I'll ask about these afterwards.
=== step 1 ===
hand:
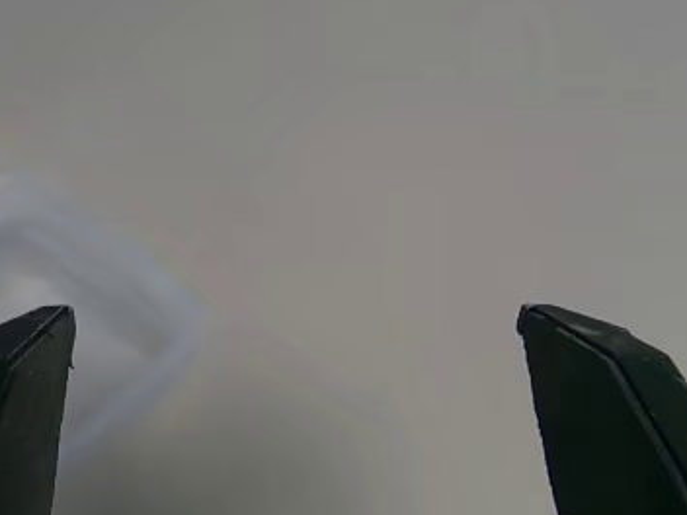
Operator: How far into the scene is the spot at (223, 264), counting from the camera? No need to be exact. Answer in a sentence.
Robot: The distance from the camera to the spot at (223, 264) is 0.33 m.
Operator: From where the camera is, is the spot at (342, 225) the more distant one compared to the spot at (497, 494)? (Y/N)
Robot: Y
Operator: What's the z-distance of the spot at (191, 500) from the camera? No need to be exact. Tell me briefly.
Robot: The depth of the spot at (191, 500) is 0.25 m.
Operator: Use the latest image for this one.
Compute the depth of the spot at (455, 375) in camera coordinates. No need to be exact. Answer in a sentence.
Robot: The estimated depth of the spot at (455, 375) from the camera is 0.29 m.
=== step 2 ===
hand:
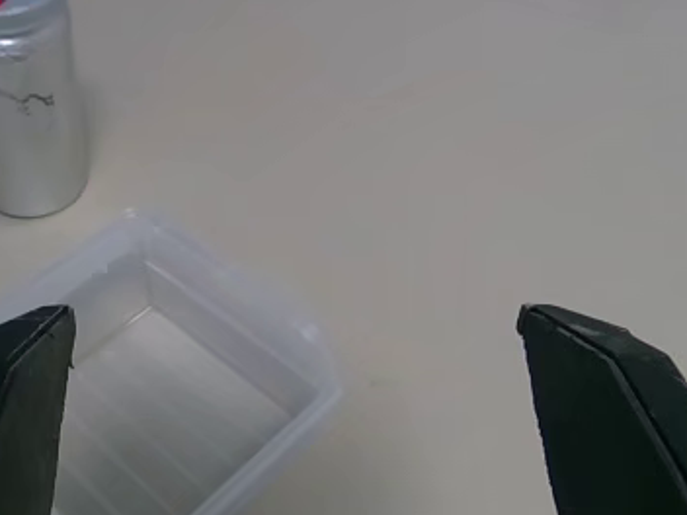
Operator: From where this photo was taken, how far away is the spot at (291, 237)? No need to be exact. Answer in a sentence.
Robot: From the lens, the spot at (291, 237) is about 0.33 m away.
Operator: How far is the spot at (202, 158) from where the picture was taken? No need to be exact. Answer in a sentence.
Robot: The spot at (202, 158) lies at roughly 0.36 m from the camera.
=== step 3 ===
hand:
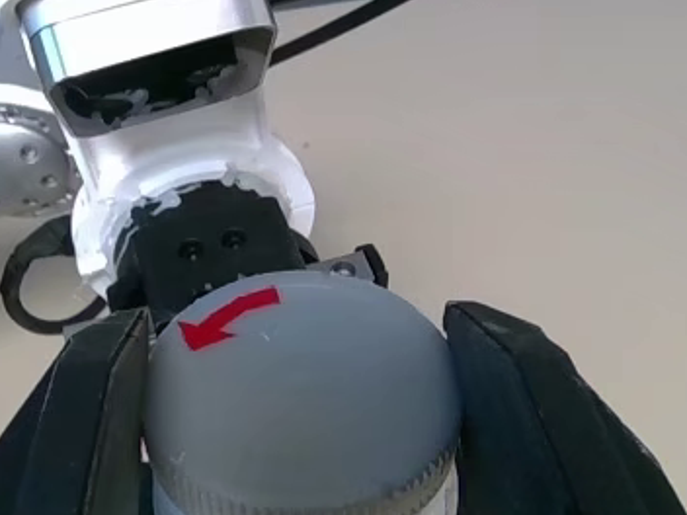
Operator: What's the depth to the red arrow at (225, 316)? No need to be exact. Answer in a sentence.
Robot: The red arrow at (225, 316) lies at roughly 0.12 m from the camera.
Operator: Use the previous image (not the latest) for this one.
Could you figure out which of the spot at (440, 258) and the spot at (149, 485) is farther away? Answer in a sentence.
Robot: Of the two, the spot at (440, 258) and the spot at (149, 485), the farther is the spot at (440, 258).
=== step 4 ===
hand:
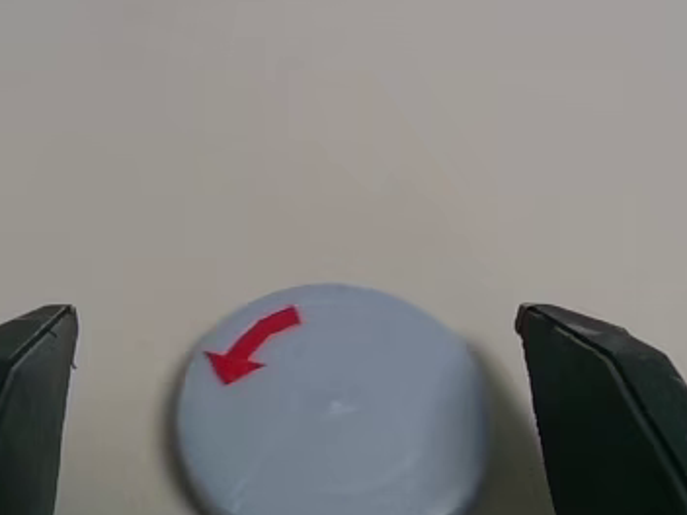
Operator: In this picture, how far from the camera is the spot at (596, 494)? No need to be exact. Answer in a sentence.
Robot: The distance between the lens and the spot at (596, 494) is 0.10 m.
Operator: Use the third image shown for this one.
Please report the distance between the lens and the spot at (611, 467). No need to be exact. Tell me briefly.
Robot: The depth of the spot at (611, 467) is 0.09 m.
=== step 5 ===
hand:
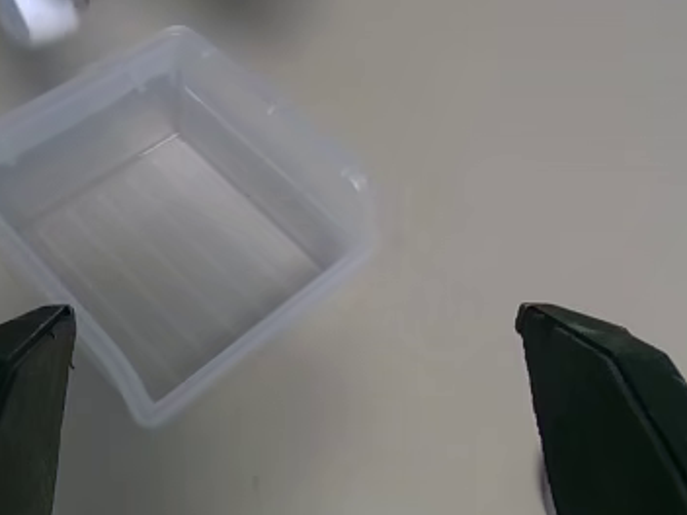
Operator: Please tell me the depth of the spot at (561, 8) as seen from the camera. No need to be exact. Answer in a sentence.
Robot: The spot at (561, 8) lies at roughly 0.37 m from the camera.
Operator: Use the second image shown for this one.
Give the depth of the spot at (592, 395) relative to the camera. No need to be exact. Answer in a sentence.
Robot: Relative to the camera, the spot at (592, 395) sits at a depth of 0.10 m.
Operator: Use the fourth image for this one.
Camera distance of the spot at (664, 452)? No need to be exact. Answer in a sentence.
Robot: Relative to the camera, the spot at (664, 452) sits at a depth of 0.09 m.
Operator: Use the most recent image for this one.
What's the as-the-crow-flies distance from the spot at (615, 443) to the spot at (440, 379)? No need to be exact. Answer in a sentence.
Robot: Taking depth into account, the spot at (615, 443) and the spot at (440, 379) are 0.16 m apart.
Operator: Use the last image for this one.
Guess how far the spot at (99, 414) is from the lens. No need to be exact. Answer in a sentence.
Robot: From where the picture was taken, the spot at (99, 414) is about 0.23 m away.
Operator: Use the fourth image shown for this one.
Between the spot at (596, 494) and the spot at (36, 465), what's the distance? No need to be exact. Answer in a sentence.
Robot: The spot at (36, 465) lies at a distance from the spot at (596, 494) of about 0.07 m.
